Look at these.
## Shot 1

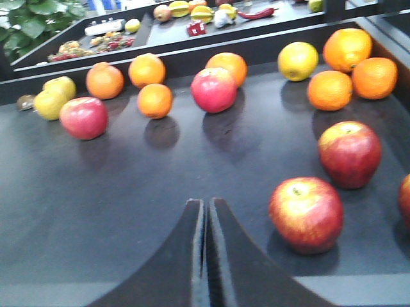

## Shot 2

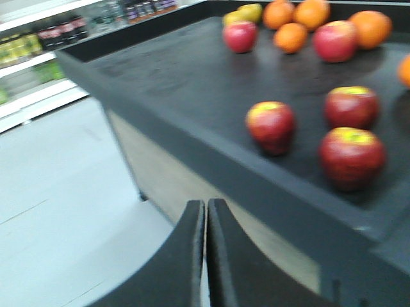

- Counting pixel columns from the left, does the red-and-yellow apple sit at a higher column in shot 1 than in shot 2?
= yes
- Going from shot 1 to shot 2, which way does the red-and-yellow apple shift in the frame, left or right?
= left
